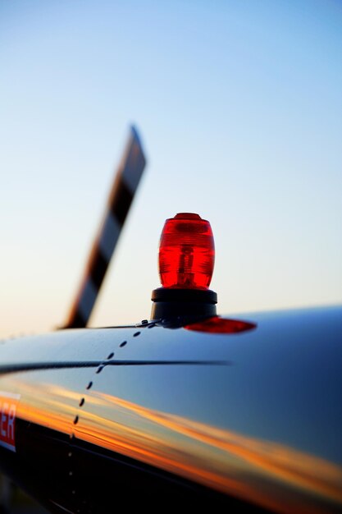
**Let's figure out how wide the red plastic lens at (186,252) is. (Unit: meters) Just the number.**
0.08

**Can you tell how far the black rubber base is from the camera (meters)? Just the number.**
1.59

**Find the distance between the red plastic lens at (186,252) and the black rubber base at (183,303). (Unit: meters) Just the number.**
0.11

**how long is the black rubber base actually, not in the image
(Unit: meters) Just the number.**
0.09

